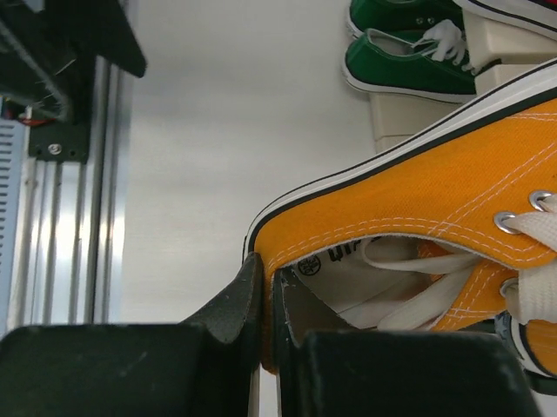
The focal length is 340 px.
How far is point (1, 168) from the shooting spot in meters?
0.43

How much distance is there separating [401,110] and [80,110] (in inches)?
17.05

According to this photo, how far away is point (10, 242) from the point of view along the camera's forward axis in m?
0.42

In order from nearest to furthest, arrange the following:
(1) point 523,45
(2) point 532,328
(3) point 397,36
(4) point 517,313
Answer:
1. (4) point 517,313
2. (2) point 532,328
3. (1) point 523,45
4. (3) point 397,36

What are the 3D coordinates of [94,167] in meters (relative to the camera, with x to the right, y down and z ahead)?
(-0.241, -0.058, 0.444)

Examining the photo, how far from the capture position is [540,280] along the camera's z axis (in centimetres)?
12.2

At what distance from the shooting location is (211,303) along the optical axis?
85 mm

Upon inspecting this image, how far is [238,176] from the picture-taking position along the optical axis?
0.47 m

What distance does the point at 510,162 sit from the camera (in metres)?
0.12

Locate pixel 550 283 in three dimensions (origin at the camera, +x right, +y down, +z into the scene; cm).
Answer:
(9.7, 2.6, 12.1)

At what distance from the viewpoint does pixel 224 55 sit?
1.574 feet

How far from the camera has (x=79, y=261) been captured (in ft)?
1.42

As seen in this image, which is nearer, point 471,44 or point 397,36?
point 471,44

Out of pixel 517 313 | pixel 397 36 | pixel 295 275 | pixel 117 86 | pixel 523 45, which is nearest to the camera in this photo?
pixel 295 275

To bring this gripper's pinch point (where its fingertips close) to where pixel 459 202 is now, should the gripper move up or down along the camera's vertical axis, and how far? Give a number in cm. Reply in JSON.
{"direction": "up", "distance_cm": 2.3}

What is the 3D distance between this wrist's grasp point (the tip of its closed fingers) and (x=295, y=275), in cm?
4.1

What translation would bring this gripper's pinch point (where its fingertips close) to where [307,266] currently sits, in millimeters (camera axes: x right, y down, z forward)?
(17, 5, 10)

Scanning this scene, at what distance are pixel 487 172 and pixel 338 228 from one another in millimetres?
58

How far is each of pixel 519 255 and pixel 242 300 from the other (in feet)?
0.31

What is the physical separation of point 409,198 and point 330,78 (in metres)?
0.42

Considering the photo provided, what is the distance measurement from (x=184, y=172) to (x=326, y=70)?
0.828 ft

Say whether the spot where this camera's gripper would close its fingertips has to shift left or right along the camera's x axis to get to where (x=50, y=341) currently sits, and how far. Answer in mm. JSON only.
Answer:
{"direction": "left", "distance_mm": 18}

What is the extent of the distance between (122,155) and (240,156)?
0.16 metres

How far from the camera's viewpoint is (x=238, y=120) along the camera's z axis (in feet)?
1.55

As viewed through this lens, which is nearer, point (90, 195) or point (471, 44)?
point (471, 44)

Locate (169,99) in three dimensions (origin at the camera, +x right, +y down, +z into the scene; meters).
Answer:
(-0.150, -0.154, 0.465)
